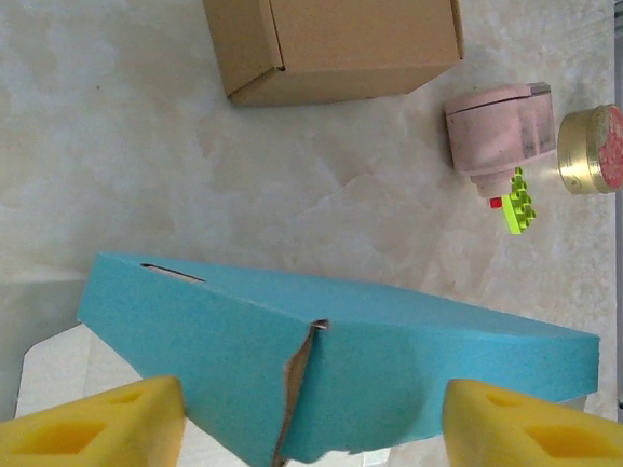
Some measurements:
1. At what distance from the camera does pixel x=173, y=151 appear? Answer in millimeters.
Depth: 215mm.
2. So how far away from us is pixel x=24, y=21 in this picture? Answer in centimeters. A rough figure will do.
I'd estimate 18cm.
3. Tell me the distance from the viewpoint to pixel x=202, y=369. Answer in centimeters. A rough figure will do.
It's roughly 10cm from the lens.
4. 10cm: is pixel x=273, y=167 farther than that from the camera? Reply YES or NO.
YES.
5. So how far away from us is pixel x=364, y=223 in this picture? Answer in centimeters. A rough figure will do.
It's about 29cm away.
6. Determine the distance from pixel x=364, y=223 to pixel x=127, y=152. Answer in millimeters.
Just about 158mm.
